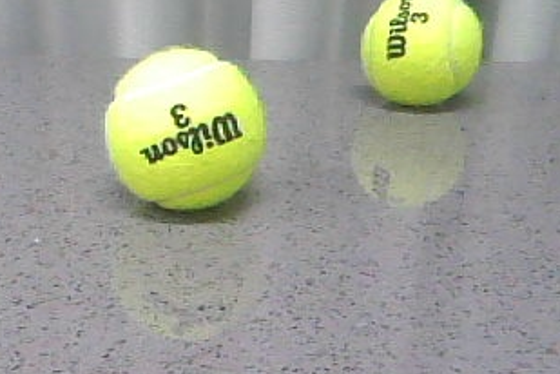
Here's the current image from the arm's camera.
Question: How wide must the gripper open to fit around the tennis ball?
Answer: 6.6cm

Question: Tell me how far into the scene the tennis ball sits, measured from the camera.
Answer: 35.2cm

